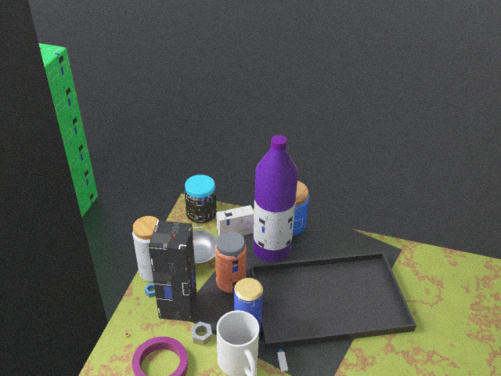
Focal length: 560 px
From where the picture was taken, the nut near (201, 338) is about 109.9 centimeters away.
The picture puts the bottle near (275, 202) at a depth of 115.8 centimeters.
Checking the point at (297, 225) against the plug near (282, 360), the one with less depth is the plug near (282, 360).
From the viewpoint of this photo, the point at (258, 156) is 295.9 centimeters away.
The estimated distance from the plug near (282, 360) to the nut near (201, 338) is 16.2 centimeters.
